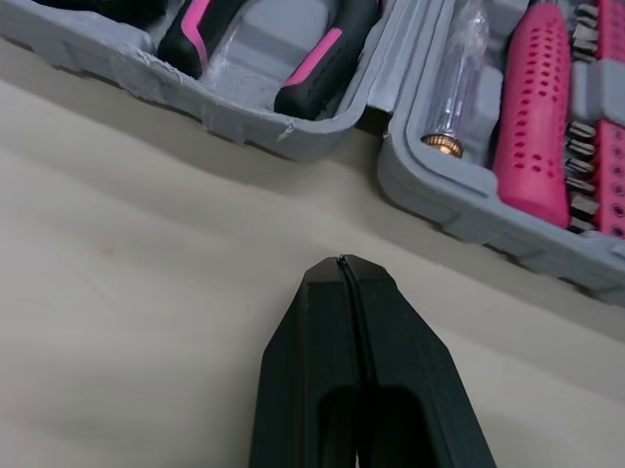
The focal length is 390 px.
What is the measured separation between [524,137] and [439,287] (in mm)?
55

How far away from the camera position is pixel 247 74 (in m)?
0.119

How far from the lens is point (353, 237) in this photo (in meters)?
0.110

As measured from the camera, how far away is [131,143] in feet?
0.354

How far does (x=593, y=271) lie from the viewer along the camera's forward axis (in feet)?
0.349

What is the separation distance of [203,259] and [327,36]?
0.243ft

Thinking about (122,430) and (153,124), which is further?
(153,124)

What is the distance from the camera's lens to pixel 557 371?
106 mm

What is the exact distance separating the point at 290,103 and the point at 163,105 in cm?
4.0

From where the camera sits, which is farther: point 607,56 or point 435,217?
point 607,56

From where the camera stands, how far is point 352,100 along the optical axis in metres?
0.107

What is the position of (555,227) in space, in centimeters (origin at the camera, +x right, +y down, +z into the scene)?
(6.5, -0.2, 10.3)

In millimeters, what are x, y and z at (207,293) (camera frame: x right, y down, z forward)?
(-26, 15, 97)

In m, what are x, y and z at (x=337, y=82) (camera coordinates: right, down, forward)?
(0.007, -0.045, 0.115)

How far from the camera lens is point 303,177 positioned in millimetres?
114

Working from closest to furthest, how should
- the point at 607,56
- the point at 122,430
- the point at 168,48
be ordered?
the point at 122,430 → the point at 168,48 → the point at 607,56

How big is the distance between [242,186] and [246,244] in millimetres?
18

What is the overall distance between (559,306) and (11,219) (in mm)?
153

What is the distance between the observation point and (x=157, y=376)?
0.288 ft

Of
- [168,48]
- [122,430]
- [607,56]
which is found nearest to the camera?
[122,430]

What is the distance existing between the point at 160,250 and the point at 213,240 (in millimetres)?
14

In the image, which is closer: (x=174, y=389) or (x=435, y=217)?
(x=174, y=389)

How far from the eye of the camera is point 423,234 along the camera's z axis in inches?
4.54
